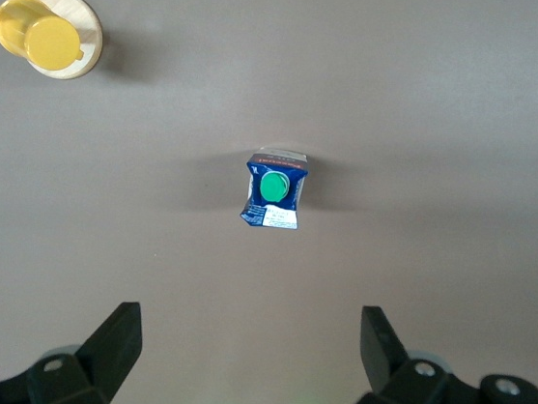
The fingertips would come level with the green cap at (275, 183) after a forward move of 25.5 centimeters.
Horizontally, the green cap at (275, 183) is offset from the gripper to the right.
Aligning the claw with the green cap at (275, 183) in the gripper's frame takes 1.0 centimeters to the right and 4.2 centimeters up.
